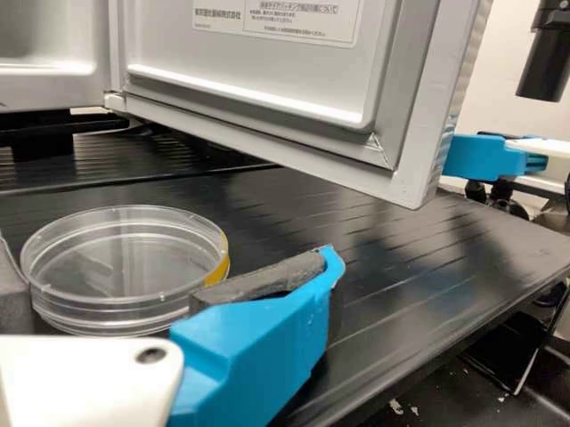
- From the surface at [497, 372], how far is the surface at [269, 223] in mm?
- 273 mm
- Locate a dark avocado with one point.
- not in the image
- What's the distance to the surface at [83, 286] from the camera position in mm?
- 188 mm
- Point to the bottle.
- no bottle in this image
